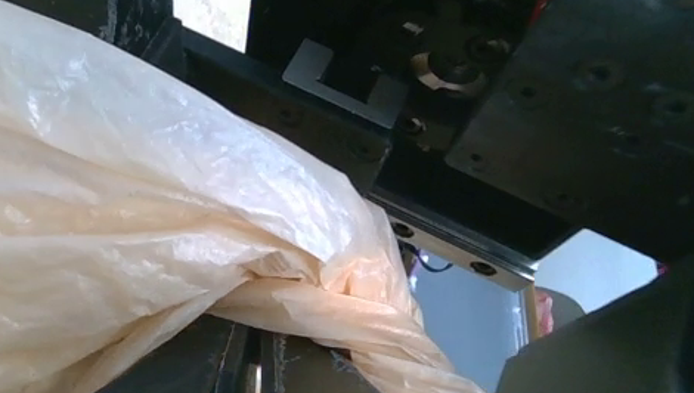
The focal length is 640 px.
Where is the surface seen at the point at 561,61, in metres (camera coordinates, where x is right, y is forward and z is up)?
(0.027, 0.082, 0.017)

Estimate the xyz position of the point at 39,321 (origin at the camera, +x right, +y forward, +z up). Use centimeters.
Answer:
(-4.6, 9.1, -1.9)

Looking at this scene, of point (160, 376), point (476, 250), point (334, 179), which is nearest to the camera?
point (160, 376)

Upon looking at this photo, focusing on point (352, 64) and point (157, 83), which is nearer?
point (157, 83)

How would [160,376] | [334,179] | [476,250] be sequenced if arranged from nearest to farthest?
[160,376]
[334,179]
[476,250]

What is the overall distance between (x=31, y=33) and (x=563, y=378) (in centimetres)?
10.1

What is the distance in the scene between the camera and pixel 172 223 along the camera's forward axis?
0.302ft

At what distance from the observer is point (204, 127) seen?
0.091 m

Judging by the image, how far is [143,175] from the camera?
0.088 m

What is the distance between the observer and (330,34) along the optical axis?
0.371 feet

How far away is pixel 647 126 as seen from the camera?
0.085 m

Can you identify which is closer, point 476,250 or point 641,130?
point 641,130

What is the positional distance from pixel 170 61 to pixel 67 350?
0.049 metres

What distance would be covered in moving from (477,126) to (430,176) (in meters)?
0.039

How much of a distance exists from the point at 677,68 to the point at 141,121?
0.224 feet

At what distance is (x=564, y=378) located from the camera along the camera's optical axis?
113mm

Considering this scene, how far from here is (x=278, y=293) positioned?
0.323 feet

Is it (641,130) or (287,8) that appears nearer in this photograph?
(641,130)

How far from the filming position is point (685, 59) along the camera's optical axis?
75 mm

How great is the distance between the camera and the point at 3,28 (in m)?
0.084

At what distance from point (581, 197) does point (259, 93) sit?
0.056 meters

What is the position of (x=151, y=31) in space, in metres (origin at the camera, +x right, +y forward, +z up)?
(-0.031, 0.098, 0.026)
